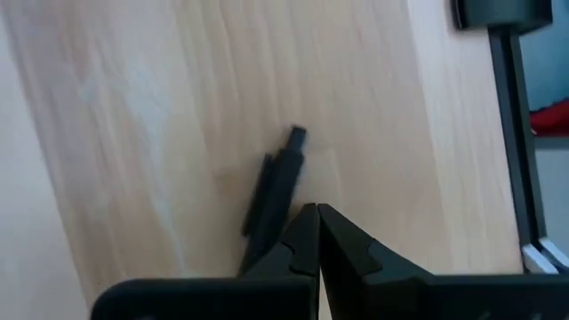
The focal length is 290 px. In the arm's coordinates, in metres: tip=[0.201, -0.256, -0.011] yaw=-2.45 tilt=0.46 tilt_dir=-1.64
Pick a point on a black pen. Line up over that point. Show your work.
Black pen: at (270, 192)
Where the gripper would land: (313, 212)
Offset right in the picture ≈ -0.020 m
Offset up in the picture ≈ 0.010 m
Picture right, in the arm's axes = (cos(yaw), sin(yaw)) = (cos(-2.45), sin(-2.45)) = (-0.770, -0.638)
Picture up, in the arm's axes = (-sin(yaw), cos(yaw)) = (0.638, -0.770)
Move = offset right · picture right + offset up · picture up = -0.020 · (-0.770, -0.638) + 0.010 · (0.638, -0.770) = (0.022, 0.005) m
Goal = tip + move = (0.201, -0.256) + (0.022, 0.005) = (0.223, -0.251) m
Distance to move = √(0.022² + 0.005²) = 0.023 m
Lined up already (within 0.02 m)? 0.023 ≥ 0.02, so no
